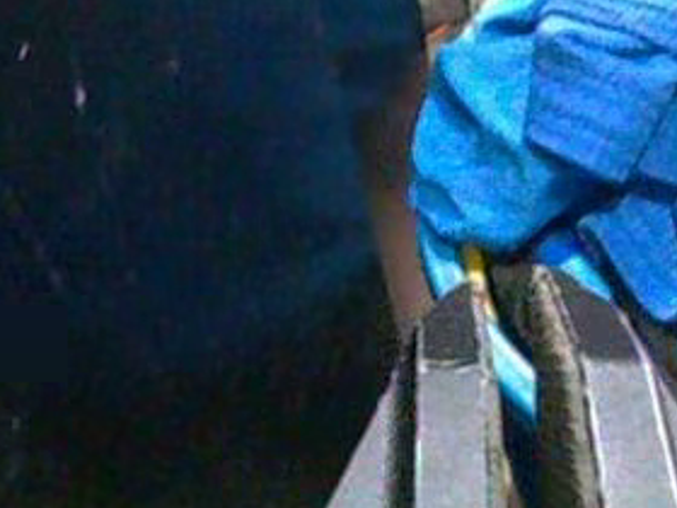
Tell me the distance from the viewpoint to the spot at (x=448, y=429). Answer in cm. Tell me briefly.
Along the camera's viewing axis, the spot at (x=448, y=429) is 8.3 cm out.
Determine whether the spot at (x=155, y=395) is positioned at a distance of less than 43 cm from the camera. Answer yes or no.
yes
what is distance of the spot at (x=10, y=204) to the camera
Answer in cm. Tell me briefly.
The estimated depth of the spot at (x=10, y=204) from the camera is 18.4 cm.
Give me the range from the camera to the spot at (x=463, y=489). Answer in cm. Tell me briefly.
From the viewpoint of this photo, the spot at (x=463, y=489) is 7.8 cm away.
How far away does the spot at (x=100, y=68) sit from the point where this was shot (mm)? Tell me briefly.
The distance between the lens and the spot at (x=100, y=68) is 205 mm.
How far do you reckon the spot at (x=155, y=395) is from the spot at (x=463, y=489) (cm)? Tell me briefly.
The straight-line distance between the spot at (x=155, y=395) and the spot at (x=463, y=489) is 17.8 cm.
